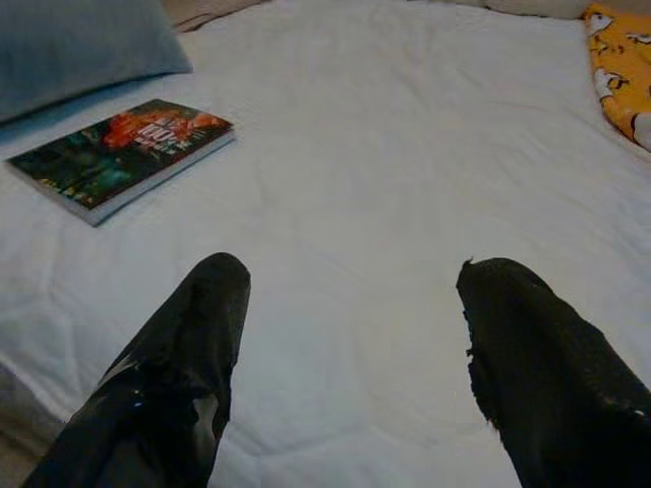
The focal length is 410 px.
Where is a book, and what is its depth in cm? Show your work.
Location: (119, 155)
Opposite edges: (45, 195), (224, 119)
Apparent size = √((224 − 45)² + (195 − 119)²) = 194 px
Actual size ≈ 20.6 cm
Distance = focal length × actual size / apparent size = 410 × 20.6 / 194 = 43.5 cm
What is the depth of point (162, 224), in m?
0.38
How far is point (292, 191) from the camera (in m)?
0.43
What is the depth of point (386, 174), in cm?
45.9
